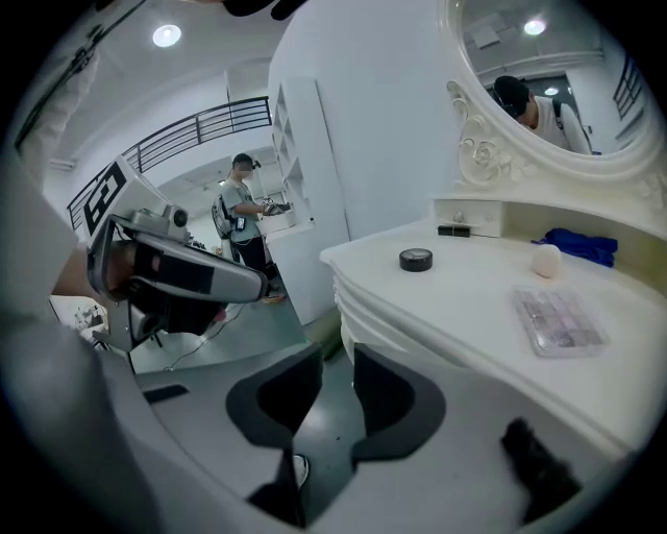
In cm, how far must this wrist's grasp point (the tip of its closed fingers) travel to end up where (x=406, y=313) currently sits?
8.4

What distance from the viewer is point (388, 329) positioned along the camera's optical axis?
0.169 metres

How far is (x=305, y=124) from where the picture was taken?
873mm

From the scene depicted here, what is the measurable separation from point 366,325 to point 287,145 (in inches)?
57.73

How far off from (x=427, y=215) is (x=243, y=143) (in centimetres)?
359.7

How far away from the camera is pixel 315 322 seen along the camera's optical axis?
1219 millimetres

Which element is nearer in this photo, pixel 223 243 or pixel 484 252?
pixel 484 252

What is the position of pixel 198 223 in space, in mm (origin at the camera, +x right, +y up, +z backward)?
(-3837, 1193, -3375)

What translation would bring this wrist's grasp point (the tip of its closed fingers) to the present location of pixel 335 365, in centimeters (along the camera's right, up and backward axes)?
(-2.0, -56.4, -79.1)

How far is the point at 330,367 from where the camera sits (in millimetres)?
889

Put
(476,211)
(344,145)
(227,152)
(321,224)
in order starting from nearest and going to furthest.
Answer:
(476,211) → (344,145) → (321,224) → (227,152)

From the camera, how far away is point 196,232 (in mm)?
3391

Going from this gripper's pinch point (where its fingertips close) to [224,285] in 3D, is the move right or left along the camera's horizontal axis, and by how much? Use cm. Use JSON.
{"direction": "left", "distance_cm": 7.4}

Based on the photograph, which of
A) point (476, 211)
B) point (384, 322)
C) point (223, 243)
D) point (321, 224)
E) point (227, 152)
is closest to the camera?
point (384, 322)

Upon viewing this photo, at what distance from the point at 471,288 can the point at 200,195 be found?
5.126m

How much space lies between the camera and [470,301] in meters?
0.132

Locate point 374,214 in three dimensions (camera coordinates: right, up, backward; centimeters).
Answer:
(20.1, 30.2, -85.8)

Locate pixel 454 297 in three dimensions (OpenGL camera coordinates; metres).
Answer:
(0.123, -0.032, -0.144)

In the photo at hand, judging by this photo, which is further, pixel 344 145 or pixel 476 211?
pixel 344 145

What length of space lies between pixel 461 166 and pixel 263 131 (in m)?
3.683

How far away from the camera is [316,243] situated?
1143mm

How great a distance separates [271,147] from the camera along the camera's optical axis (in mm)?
2596

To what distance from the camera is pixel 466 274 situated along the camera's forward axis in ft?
0.571

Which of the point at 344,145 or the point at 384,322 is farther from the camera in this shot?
the point at 344,145

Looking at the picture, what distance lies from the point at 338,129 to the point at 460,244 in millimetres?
1055

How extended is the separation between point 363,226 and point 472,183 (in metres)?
0.718

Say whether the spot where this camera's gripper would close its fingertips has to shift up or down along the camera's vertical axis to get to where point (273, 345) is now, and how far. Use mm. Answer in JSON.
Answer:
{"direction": "down", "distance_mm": 584}
